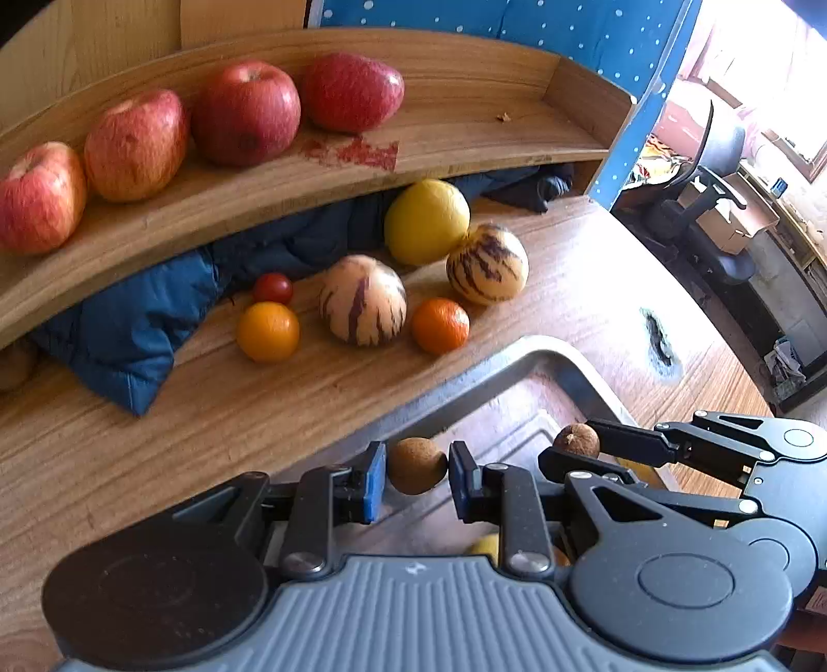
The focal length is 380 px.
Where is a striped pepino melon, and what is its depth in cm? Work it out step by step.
Pixel: (363, 302)
Edge pixels: (363, 255), (363, 345)
Apparent size = 345 - 255 = 90 px
Real size ≈ 4.9 cm
Depth = focal length * real size / apparent size = 380 * 4.9 / 90 = 20.7 cm
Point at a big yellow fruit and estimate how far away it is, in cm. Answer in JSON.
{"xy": [426, 223], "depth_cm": 23.1}
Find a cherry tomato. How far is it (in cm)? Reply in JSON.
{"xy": [274, 285], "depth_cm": 21.2}
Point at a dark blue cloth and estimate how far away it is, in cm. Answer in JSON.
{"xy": [122, 337], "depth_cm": 16.0}
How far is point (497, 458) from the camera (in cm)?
20.3
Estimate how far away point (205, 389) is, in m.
0.19
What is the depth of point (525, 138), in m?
0.28
